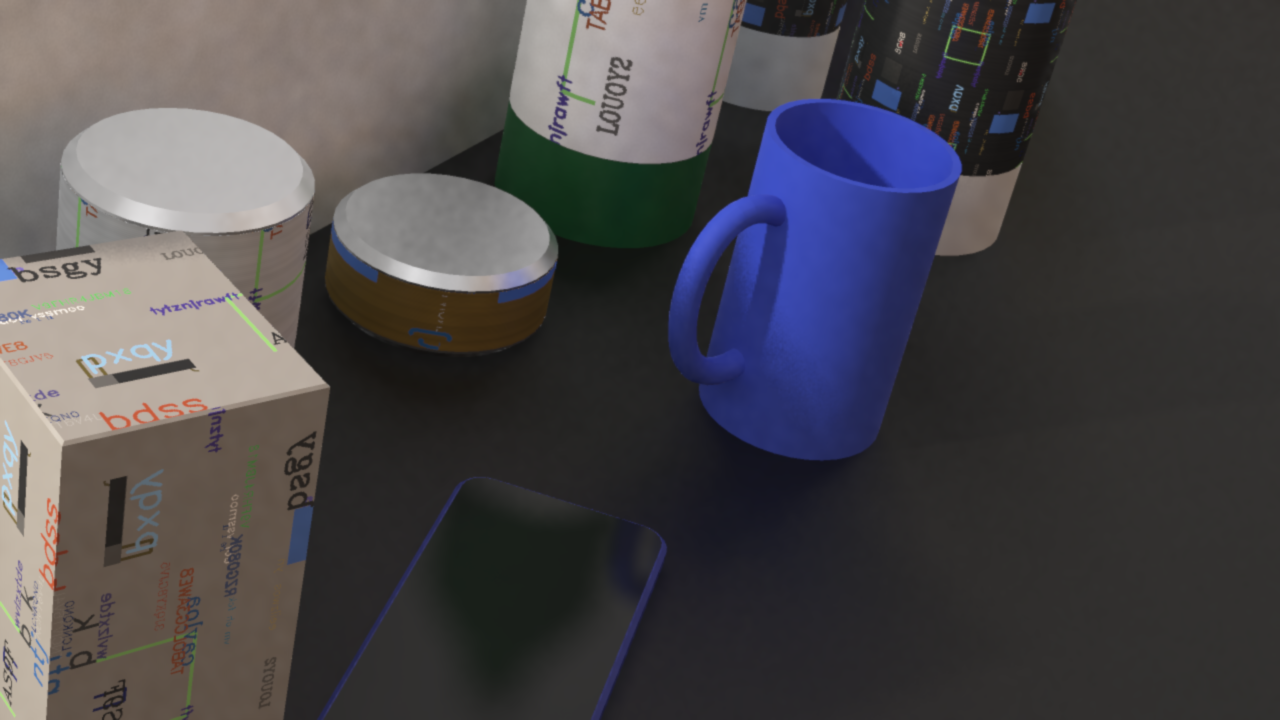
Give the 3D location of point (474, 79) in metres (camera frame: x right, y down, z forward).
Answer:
(-0.071, -0.121, 0.861)

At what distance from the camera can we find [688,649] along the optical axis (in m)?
0.621

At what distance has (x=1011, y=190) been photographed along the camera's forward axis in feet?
2.939

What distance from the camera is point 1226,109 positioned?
1.110m

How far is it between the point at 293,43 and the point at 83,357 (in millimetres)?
278

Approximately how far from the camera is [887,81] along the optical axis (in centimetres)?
85.6

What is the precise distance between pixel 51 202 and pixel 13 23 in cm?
7.0

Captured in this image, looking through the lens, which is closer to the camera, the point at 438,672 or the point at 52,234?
the point at 438,672

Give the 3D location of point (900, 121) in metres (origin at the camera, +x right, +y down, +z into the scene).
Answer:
(0.094, -0.086, 0.723)

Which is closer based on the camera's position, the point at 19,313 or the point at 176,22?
the point at 19,313

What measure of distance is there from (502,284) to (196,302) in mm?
232

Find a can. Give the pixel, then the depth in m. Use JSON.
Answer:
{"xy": [440, 265], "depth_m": 0.721}

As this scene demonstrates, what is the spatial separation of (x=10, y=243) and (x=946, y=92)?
1.313 feet

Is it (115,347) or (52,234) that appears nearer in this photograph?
(115,347)

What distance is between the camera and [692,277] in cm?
67.5

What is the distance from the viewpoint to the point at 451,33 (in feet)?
2.709

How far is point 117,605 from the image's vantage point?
47.8cm

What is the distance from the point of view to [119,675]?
1.610ft
